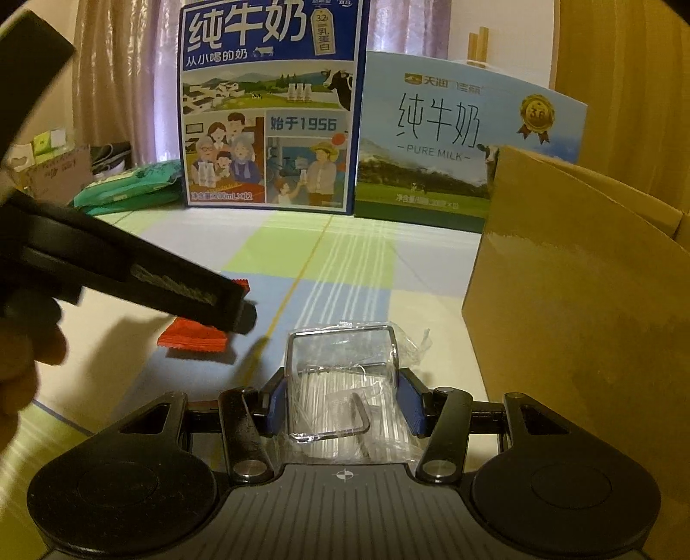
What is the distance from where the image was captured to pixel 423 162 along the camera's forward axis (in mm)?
330

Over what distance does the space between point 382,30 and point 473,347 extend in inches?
49.33

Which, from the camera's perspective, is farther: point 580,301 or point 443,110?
point 443,110

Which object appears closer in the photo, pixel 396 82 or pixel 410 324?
pixel 410 324

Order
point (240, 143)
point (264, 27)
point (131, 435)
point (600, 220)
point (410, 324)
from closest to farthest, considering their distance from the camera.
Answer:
point (131, 435) < point (600, 220) < point (410, 324) < point (264, 27) < point (240, 143)

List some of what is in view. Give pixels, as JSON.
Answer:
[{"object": "clear box", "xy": [341, 383]}]

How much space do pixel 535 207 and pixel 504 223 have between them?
0.038 metres

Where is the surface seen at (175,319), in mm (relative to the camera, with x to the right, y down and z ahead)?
(-110, 14, 193)

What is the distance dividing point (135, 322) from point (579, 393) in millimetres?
262

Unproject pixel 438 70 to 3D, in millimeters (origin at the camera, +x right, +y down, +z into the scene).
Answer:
(101, -240, 268)

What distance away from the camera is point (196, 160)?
0.348 meters

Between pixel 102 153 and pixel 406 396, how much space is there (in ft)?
4.933

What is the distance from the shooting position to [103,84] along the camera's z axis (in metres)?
1.011

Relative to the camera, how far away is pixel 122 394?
152 millimetres

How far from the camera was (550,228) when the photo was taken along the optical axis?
0.115m

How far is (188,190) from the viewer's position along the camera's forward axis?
0.372 m

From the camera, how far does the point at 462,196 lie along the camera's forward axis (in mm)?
345

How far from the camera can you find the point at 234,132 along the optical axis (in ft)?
1.077
